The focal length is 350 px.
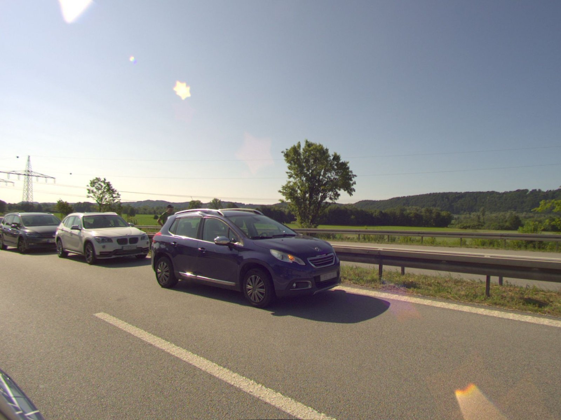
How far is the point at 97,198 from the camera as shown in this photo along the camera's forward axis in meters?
66.1

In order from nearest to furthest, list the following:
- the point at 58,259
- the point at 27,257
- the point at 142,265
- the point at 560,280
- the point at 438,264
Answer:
the point at 560,280
the point at 438,264
the point at 142,265
the point at 58,259
the point at 27,257

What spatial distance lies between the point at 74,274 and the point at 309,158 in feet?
76.2

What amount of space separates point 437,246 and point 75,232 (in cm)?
1673

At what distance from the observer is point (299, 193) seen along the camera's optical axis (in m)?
32.2

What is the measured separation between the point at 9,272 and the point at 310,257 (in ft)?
28.6

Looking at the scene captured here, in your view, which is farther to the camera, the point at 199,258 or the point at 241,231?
the point at 199,258

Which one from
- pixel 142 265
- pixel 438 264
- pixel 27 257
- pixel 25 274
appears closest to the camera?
pixel 438 264

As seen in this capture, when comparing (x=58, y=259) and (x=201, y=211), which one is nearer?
(x=201, y=211)

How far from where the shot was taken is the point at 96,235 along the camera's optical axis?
34.4 feet

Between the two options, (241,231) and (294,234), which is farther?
(294,234)

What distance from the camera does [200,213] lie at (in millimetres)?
6761

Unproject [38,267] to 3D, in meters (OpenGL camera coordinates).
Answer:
(-7.10, -1.64, -10.30)

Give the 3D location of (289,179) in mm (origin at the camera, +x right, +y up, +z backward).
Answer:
(786, 2739, -31831)

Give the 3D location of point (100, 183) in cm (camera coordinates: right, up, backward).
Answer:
(-3310, 479, -6448)

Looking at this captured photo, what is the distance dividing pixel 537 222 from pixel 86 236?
21.0 metres

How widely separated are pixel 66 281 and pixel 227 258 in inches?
182

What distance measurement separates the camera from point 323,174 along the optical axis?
106 feet

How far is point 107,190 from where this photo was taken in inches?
2540

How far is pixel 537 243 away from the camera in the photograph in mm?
18470

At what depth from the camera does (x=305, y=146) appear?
31.5m

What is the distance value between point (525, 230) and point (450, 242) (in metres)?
4.07

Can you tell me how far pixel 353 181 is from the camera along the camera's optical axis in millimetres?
30738
